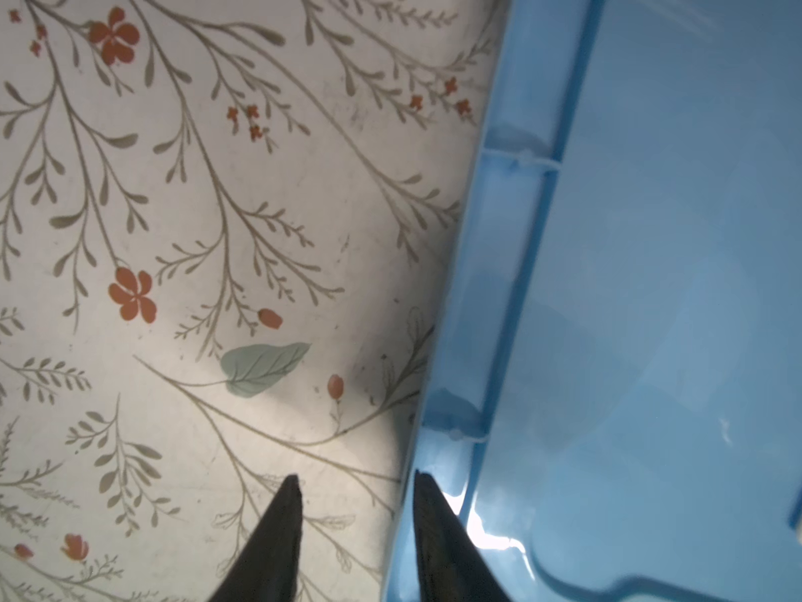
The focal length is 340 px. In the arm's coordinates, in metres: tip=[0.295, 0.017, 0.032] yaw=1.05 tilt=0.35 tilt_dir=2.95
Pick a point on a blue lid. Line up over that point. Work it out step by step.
Blue lid: pixel (624, 433)
Going straight down, the gripper lands at: (360, 449)
Offset right in the picture ≈ 0.082 m
Offset up in the picture ≈ 0.011 m
Picture right, in the arm's axes = (cos(yaw), sin(yaw)) = (cos(1.05), sin(1.05)) = (0.498, 0.867)
Picture up, in the arm's axes = (-sin(yaw), cos(yaw)) = (-0.867, 0.498)
Move = offset right × picture right + offset up × picture up = 0.082 × (0.498, 0.867) + 0.011 × (-0.867, 0.498) = (0.031, 0.077) m
New position = tip + move = (0.295, 0.017) + (0.031, 0.077) = (0.326, 0.094) m
Distance to move = √(0.031² + 0.077²) = 0.083 m
Lined up before moving (within 0.02 m)? 0.083 ≥ 0.02, so no
